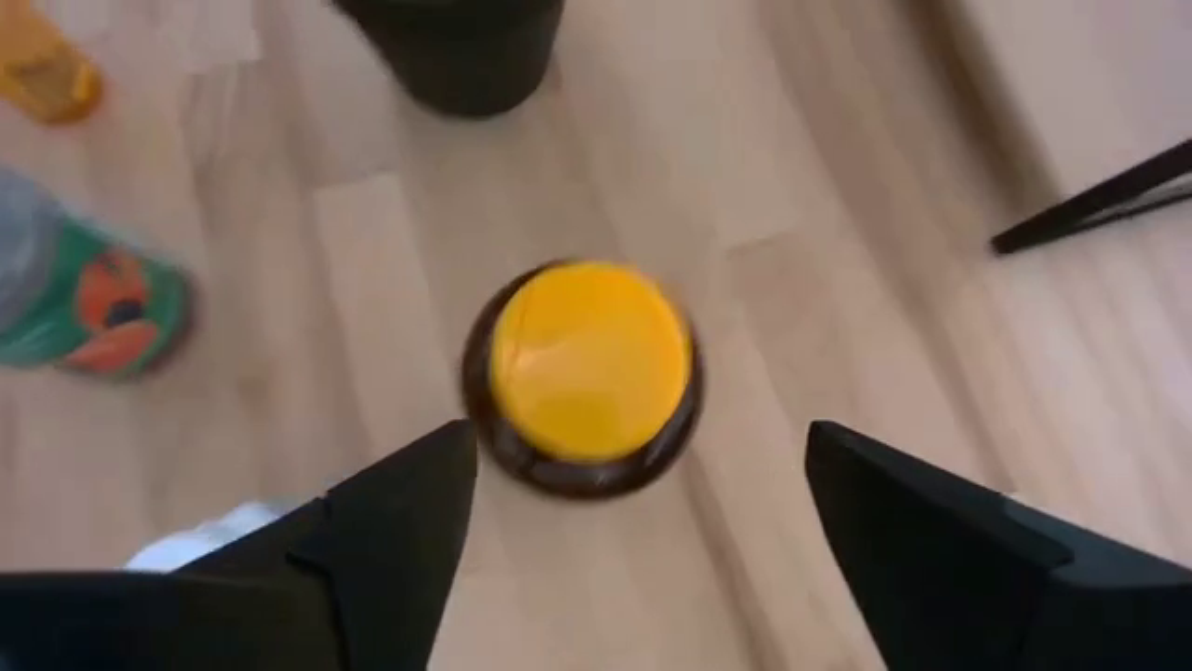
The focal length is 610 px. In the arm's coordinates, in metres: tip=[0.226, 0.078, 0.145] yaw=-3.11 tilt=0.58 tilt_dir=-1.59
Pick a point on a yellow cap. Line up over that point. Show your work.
Yellow cap: pixel (587, 373)
Spot straight below the gripper: (632, 448)
Error right in the image ≈ -0.010 m
Error up in the image ≈ 0.016 m
Image right, in the arm's axes = (cos(yaw), sin(yaw)) = (cos(-3.11), sin(-3.11)) = (-1.000, -0.032)
Image up, in the arm's axes = (-sin(yaw), cos(yaw)) = (0.032, -1.000)
Move = error right × image right + error up × image up = -0.010 × (-1.000, -0.032) + 0.016 × (0.032, -1.000) = (0.011, -0.016) m
Target = tip + move = (0.226, 0.078) + (0.011, -0.016) = (0.237, 0.062) m
Length of the move = √(0.011² + (-0.016)²) = 0.019 m
Already lined up (within 0.02 m)? 0.019 < 0.02, so yes
